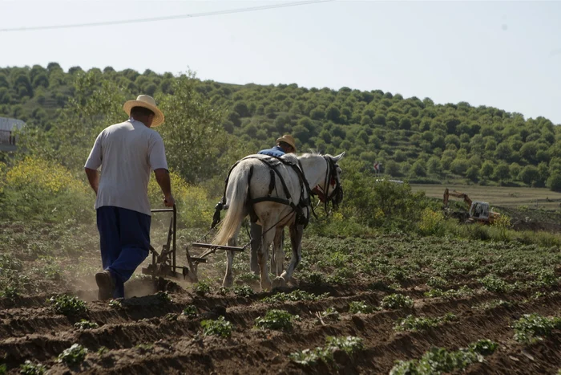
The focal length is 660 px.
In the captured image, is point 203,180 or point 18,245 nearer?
point 18,245

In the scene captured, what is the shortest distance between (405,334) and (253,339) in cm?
177

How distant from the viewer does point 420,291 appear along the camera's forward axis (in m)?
10.8

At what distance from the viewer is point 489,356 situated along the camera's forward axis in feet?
21.6

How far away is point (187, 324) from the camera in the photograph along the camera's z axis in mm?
6340

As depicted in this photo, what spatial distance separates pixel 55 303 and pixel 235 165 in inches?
156

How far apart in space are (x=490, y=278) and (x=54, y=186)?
48.3ft

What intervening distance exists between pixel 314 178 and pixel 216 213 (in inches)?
102

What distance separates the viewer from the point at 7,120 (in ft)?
204

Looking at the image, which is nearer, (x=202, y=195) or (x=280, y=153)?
(x=280, y=153)

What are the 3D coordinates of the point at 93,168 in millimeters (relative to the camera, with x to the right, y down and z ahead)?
(-2053, -211, 7273)

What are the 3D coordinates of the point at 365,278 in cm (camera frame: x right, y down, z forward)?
(156, 168, 1227)

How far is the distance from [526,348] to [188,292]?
12.7 ft

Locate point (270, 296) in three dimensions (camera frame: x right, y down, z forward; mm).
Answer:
(-127, 1377, 8375)

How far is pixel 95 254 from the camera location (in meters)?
12.9

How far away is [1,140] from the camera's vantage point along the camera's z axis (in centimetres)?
5216

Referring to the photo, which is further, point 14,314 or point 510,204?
point 510,204

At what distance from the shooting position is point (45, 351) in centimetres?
514

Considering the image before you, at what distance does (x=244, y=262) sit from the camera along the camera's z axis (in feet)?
41.6

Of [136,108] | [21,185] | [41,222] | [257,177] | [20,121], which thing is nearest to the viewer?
[136,108]

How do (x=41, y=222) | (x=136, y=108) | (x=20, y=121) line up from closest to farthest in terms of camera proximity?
(x=136, y=108) < (x=41, y=222) < (x=20, y=121)

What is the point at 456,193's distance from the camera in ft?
143

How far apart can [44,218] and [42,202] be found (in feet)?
4.20
